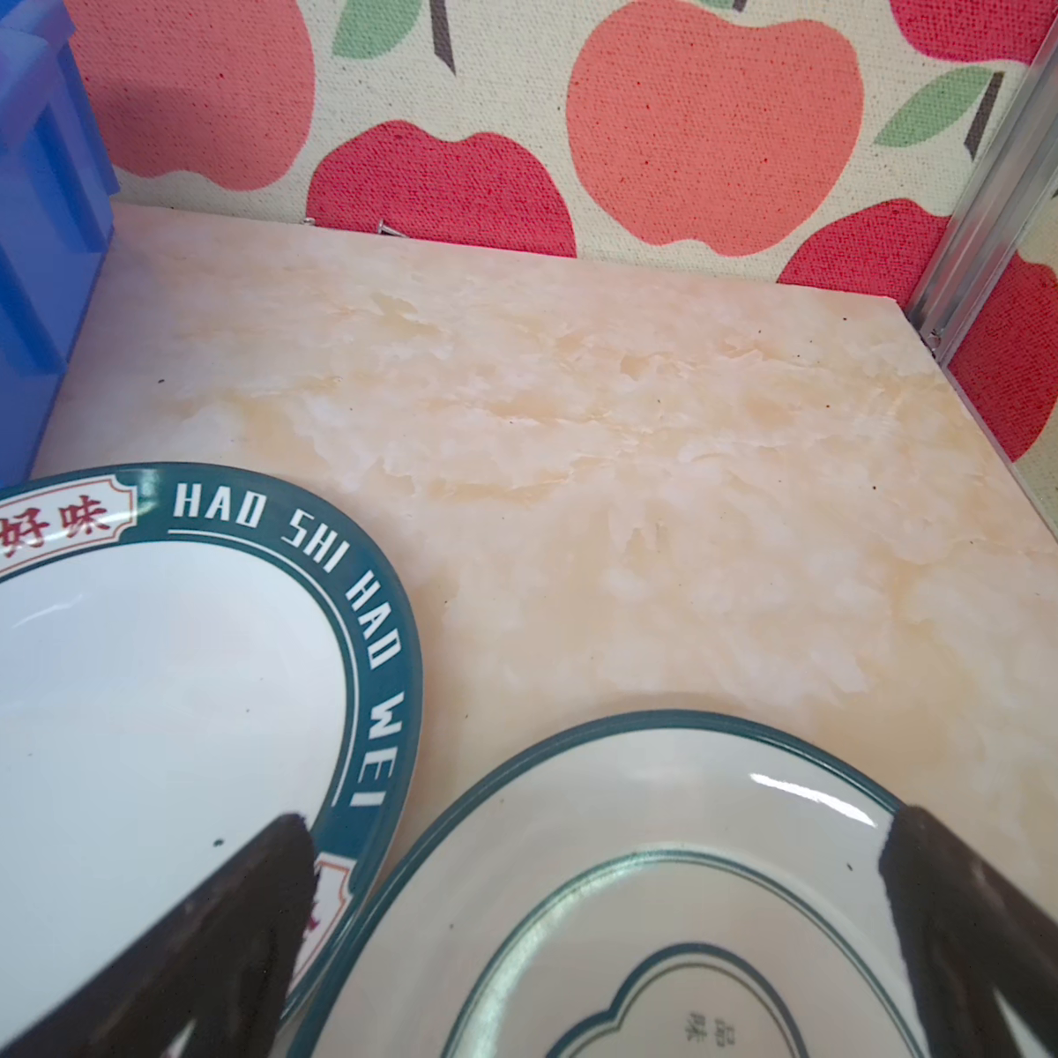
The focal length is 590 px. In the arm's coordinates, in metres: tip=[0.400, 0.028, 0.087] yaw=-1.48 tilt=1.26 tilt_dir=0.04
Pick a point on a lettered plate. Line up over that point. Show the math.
Lettered plate: pixel (109, 666)
Where the gripper would land: (554, 944)
Offset right in the picture ≈ -0.132 m
Offset up in the picture ≈ 0.061 m
Picture right, in the arm's axes = (cos(yaw), sin(yaw)) = (cos(-1.48), sin(-1.48)) = (0.091, -0.996)
Picture up, in the arm's axes = (-sin(yaw), cos(yaw)) = (0.996, 0.091)
Move = offset right × picture right + offset up × picture up = -0.132 × (0.091, -0.996) + 0.061 × (0.996, 0.091) = (0.049, 0.137) m
New position = tip + move = (0.400, 0.028) + (0.049, 0.137) = (0.449, 0.165) m
Length of the move = √(0.049² + 0.137²) = 0.145 m
Lined up before the move (within 0.02 m)? 0.145 ≥ 0.02, so no
